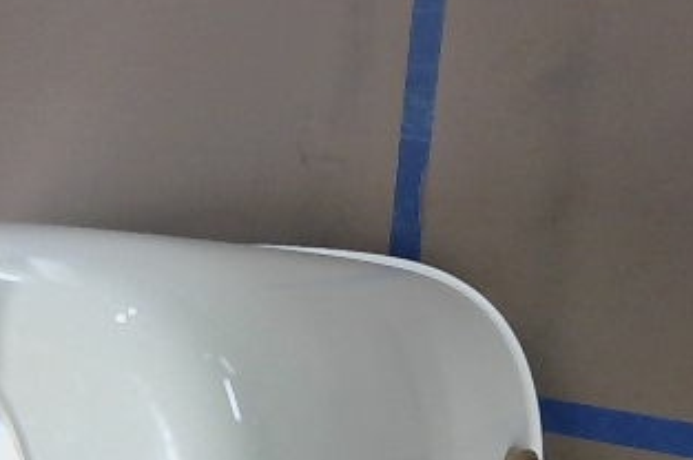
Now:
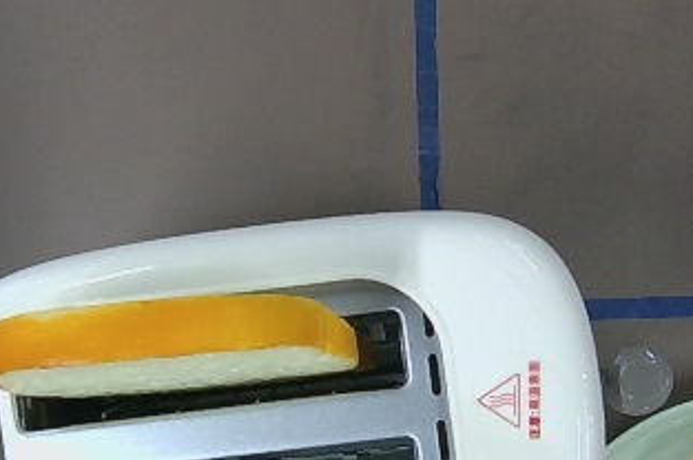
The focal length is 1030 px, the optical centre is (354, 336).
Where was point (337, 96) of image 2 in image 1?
[298, 38]
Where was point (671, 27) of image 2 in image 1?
out of view
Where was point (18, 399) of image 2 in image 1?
out of view
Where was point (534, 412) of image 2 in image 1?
out of view
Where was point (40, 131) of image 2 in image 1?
out of view
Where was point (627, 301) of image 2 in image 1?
out of view
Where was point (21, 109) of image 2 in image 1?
out of view
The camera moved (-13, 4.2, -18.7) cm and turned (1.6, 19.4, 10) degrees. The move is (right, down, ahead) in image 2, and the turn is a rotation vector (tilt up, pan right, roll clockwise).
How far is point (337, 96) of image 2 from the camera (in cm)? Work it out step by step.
In image 1: (298, 38)
Lens distortion: small
Corrected for the turn = (298, 38) rotated by (-1.6, -19.4, -10) degrees = (-124, 92)
Disparity in x = -124 - 337 = -461 px
Pixels from centre = -124 - 354 = -478 px
Depth = (focal length · move right - pixels from centre · move ahead) / disparity = (1030 · (-13) - (-478) · (-18.7)) / (-461) = (-13390 - 8938.6) / (-461) = -22328.6 / (-461) = 48.4 cm
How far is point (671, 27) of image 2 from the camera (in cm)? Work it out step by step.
In image 1: out of view, so can't triangulate
Depth by eye ≈ 47.4 cm
